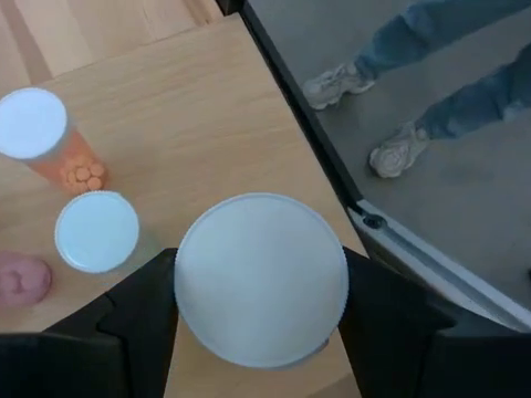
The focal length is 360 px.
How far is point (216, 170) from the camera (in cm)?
17.9
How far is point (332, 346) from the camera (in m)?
0.164
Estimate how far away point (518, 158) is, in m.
1.139
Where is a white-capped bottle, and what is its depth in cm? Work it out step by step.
Position in the image: (261, 279)
Endpoints: (261, 192), (261, 367)
Span in the image = 367 - 192 = 175 px
Physical span ≈ 4.2 cm
Distance = focal length * physical span / span in the image = 360 * 4.2 / 175 = 8.6 cm
